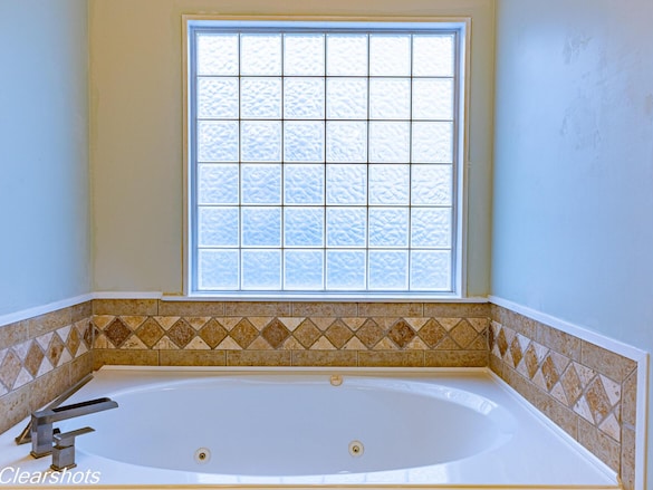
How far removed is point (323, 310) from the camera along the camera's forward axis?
2188 millimetres

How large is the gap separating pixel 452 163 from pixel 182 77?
4.19 feet

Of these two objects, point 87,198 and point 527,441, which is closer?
point 527,441

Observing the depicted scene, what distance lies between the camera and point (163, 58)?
2.16 m

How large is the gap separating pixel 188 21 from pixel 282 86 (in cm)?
49

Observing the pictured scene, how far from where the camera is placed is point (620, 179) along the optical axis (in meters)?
1.25

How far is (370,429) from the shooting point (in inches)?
80.6

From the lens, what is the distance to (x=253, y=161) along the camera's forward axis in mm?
2278

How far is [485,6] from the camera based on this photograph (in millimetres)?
2145

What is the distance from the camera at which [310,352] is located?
2.19 meters

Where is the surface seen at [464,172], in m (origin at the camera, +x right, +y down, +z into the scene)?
(0.62, -0.33, 2.18)

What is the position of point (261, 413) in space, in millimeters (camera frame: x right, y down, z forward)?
(-277, 722, 2084)

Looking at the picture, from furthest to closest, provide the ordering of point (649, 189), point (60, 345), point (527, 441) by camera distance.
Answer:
point (60, 345) → point (527, 441) → point (649, 189)

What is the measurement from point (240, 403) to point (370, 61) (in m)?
1.64

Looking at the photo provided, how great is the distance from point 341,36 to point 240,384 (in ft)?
5.37

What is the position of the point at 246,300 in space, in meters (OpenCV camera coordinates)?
(-0.36, 0.25, 2.18)

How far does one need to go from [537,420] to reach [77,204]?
1.96m

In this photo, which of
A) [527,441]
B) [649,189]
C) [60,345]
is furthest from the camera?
[60,345]

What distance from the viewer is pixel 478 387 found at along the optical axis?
199cm

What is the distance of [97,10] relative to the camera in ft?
7.03

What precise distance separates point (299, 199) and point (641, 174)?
4.66 feet

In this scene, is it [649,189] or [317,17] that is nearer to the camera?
[649,189]

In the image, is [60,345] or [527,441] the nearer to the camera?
[527,441]
